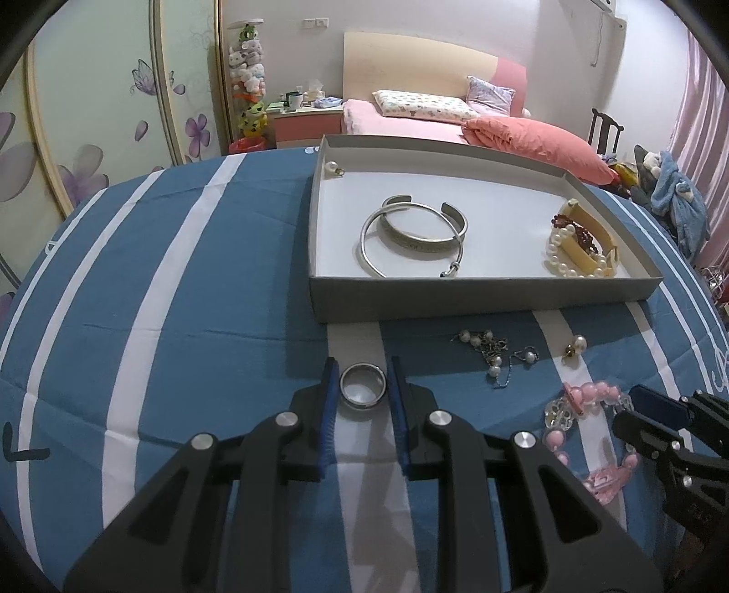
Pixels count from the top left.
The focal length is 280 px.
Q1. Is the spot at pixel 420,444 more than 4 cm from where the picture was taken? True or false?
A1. True.

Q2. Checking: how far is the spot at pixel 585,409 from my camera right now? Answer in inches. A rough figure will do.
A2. 5 in.

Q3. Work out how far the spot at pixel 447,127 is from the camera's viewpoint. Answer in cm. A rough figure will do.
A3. 138 cm.

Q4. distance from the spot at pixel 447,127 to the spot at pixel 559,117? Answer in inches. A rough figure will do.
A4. 62 in.

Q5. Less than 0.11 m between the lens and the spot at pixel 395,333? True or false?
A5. False.

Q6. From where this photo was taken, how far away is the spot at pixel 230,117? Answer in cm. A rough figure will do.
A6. 155 cm.

